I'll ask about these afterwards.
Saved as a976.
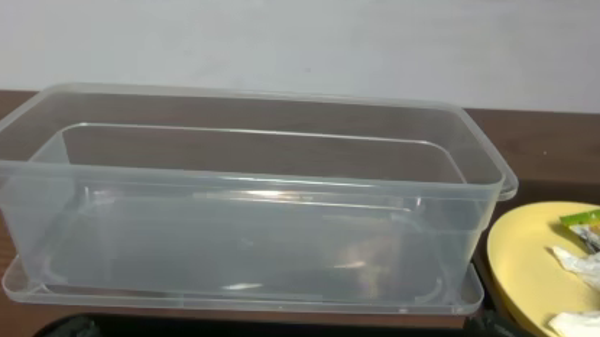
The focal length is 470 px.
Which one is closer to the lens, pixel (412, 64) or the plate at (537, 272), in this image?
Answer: plate at (537, 272)
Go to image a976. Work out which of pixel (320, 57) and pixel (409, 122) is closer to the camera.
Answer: pixel (409, 122)
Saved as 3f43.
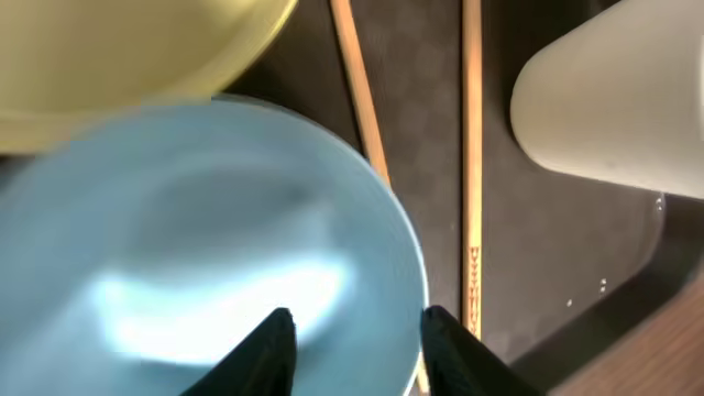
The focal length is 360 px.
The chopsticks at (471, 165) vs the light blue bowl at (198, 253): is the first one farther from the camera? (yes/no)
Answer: Yes
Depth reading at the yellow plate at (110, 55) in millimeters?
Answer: 123
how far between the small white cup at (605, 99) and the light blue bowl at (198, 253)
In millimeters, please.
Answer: 143
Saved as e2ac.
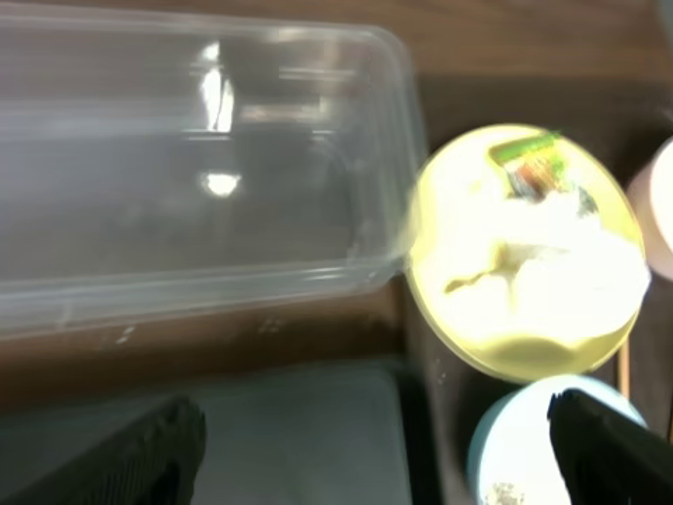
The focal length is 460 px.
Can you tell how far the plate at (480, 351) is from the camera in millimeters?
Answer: 302
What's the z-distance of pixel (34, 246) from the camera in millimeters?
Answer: 288
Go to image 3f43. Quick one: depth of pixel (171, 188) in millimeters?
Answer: 112
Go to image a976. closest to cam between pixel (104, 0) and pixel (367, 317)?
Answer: pixel (367, 317)
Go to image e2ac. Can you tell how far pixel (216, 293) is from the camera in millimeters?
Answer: 286
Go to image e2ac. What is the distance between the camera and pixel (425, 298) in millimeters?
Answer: 302
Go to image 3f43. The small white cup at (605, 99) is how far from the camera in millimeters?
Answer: 111
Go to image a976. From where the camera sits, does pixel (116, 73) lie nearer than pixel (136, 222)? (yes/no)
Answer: No
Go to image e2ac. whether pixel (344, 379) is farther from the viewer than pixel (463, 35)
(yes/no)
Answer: No
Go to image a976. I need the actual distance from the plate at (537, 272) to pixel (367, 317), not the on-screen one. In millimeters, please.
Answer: 138
